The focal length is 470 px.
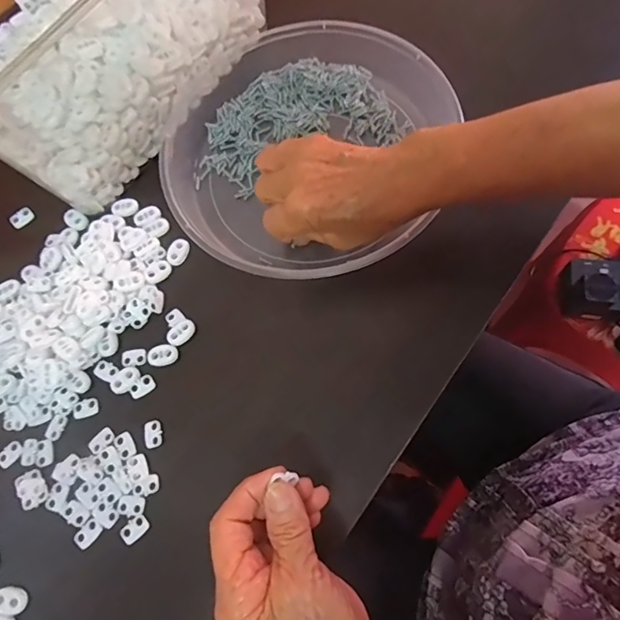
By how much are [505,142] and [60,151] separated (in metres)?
0.337

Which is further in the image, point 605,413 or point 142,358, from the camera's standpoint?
point 605,413

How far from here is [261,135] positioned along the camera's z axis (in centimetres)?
42.2

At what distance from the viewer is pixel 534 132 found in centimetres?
25.8

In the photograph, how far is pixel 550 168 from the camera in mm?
263

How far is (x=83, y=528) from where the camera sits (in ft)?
1.075

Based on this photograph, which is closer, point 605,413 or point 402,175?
point 402,175

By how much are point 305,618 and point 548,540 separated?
0.173 meters

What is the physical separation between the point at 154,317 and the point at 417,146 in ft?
0.767

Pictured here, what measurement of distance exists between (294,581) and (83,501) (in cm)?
17.8

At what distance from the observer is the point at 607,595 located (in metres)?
0.226

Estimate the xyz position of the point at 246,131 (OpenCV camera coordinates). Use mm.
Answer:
(-55, -158, 423)

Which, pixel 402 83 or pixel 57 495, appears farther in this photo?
pixel 402 83

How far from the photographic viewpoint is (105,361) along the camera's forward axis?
0.369m

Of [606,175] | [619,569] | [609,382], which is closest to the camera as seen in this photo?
[619,569]

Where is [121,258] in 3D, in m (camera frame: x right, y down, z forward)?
(-0.150, -0.041, 0.388)

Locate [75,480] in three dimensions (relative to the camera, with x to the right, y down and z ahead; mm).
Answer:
(-165, 120, 341)

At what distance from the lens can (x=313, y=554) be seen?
0.824 feet

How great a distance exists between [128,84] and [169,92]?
0.035 meters

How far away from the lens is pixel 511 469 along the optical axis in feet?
1.361

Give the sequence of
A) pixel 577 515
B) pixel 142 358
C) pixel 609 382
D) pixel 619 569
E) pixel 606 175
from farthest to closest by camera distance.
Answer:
pixel 609 382 > pixel 142 358 > pixel 577 515 > pixel 606 175 > pixel 619 569

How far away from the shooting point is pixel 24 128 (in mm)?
413

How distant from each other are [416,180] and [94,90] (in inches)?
10.86
